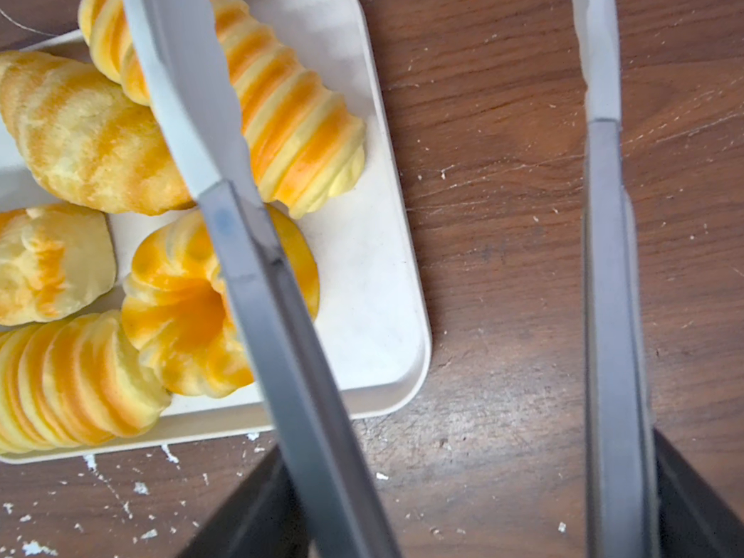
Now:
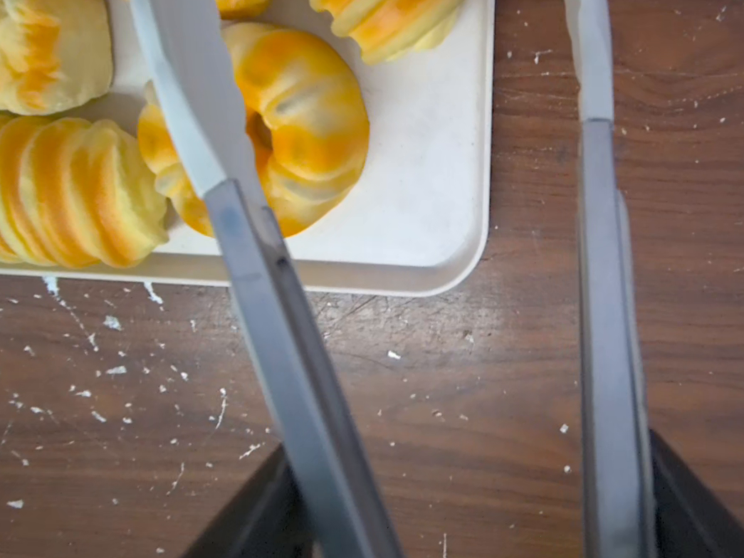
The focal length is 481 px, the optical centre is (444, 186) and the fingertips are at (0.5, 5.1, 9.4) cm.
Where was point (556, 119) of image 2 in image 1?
[473, 223]
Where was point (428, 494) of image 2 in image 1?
out of view
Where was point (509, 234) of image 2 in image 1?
[458, 336]
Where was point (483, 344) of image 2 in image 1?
[461, 450]
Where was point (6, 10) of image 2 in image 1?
[24, 245]
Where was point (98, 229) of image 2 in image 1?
[106, 407]
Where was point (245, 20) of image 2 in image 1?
[188, 208]
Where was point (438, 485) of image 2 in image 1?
out of view
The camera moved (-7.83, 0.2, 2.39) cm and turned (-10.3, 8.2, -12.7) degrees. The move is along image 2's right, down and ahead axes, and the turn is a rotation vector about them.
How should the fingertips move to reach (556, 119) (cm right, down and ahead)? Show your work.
Same point in image 1: (473, 223)
Lens distortion: small
Corrected for the turn = (473, 223) rotated by (10.3, -8.2, 12.7) degrees = (405, 135)
Parallax in x = 405 − 556 = -151 px
Pixels from centre = 405 − 444 = -39 px
Depth = (focal length × move right − pixels from centre × move ahead) ÷ parallax = (481 × (-7.83) − (-39) × 2.39) ÷ (-151) = (-3766.23 − (-93.21)) ÷ (-151) = -3673.02 ÷ (-151) = 24.3 cm
Right of the camera ≈ 5.7 cm
Down from the camera ≈ -3.1 cm
Offset = (right, down, depth) − fingertips = (5.7, -3.1, 24.3) − (0.5, 5.1, 9.4) = (5.2, -8.2, 14.9) cm
Would closing now pinch that exact spot? no
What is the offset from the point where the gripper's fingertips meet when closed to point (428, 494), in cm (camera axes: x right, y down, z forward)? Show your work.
Same point in image 1: out of view, so can't triangulate
Depth by eye ≈ 27.0 cm
Right of the camera ≈ -0.9 cm
Down from the camera ≈ 16.2 cm
Offset = (right, down, depth) − fingertips = (-0.9, 16.2, 27.0) − (0.5, 5.1, 9.4) = (-1.4, 11.1, 17.6) cm
Would closing now pinch that exact spot? no
